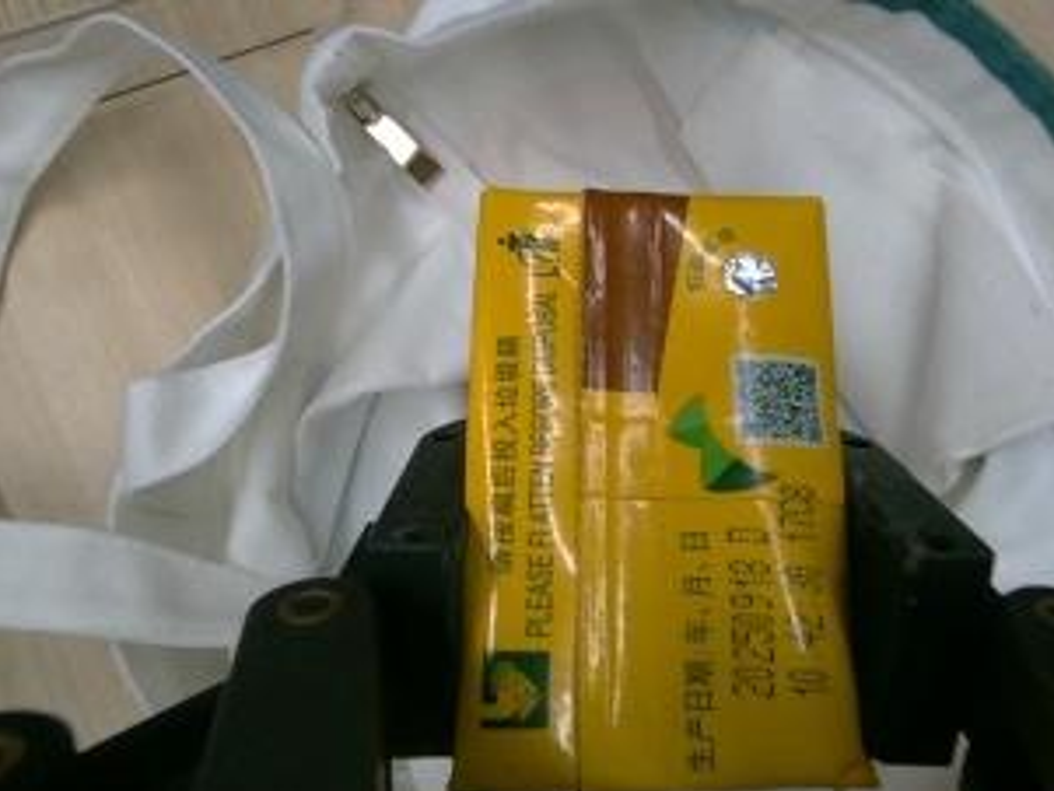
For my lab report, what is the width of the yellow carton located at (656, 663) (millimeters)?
About 39 mm
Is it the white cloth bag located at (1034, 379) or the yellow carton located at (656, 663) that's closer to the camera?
The yellow carton
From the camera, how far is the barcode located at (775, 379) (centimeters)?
About 8.1 cm
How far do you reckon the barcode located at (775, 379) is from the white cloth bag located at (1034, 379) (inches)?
About 5.6 in
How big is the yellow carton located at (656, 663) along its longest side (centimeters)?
About 6.1 cm
